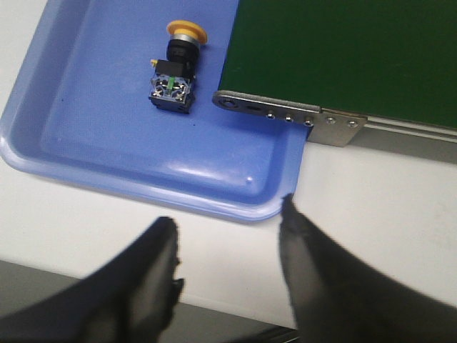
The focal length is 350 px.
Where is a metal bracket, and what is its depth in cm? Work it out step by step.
Location: (335, 128)
Edges: (213, 101), (356, 132)
Size in the image = sqrt((356 - 213)**2 + (132 - 101)**2) = 146 px
Physical size ~ 11.6 cm
Depth = focal length * physical size / size in the image = 350 * 11.6 / 146 = 27.8 cm
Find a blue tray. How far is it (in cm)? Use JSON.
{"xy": [81, 124], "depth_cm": 33.2}
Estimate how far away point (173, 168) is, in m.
0.316
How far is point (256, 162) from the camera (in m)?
0.312
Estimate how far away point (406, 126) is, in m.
0.254
